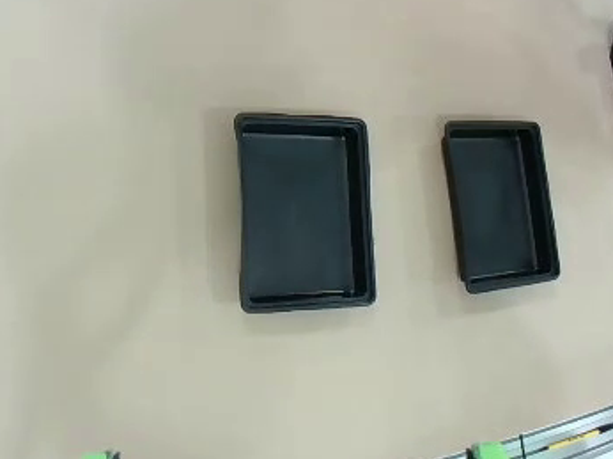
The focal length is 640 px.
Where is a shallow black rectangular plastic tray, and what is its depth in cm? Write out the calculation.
Pixel: (303, 163)
Opposite edges: (301, 117), (308, 307)
Apparent size = √((308 − 301)² + (307 − 117)²) = 190 px
Real size ≈ 18.8 cm
Distance from the camera = focal length × real size ÷ apparent size = 640 × 18.8 ÷ 190 = 63.3 cm
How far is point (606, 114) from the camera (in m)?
0.792
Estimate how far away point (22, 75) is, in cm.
55.4
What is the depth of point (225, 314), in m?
0.614
